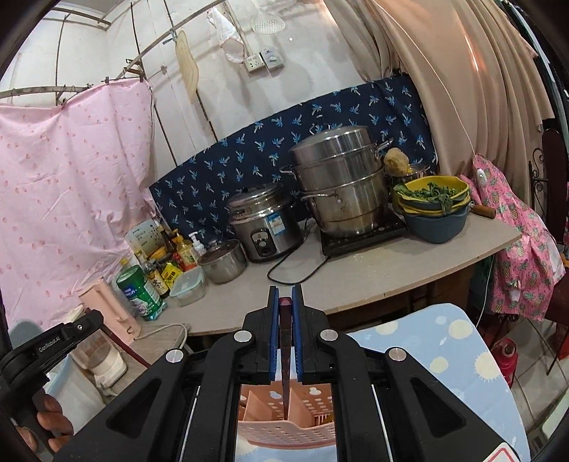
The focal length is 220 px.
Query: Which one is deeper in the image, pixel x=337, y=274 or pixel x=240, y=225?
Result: pixel x=240, y=225
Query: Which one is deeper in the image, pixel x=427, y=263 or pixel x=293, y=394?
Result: pixel x=427, y=263
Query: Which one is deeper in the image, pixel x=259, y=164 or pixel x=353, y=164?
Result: pixel x=259, y=164
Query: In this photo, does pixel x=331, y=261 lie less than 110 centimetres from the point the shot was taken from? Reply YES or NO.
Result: YES
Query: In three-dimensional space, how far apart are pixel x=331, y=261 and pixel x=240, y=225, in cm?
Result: 35.0 centimetres
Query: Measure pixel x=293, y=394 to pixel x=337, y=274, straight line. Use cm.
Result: 39.8 centimetres
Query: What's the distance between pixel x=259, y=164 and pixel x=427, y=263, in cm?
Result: 78.2 centimetres
